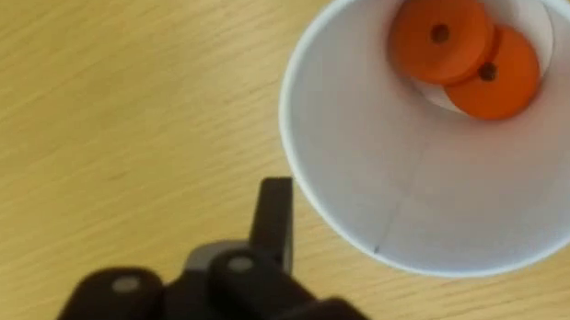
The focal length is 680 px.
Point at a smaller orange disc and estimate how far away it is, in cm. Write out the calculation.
Location: (492, 97)
Edges: (469, 115), (531, 44)
Span in the image = √((531 - 469)² + (115 - 44)²) = 94 px
Physical span ≈ 3.5 cm
Distance from the camera = focal length · physical span / span in the image = 680 · 3.5 / 94 = 25.3 cm
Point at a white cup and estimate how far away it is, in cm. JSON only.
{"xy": [459, 194], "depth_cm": 22.3}
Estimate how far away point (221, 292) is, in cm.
11.2
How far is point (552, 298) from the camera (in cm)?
30.4
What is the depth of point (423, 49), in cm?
25.4
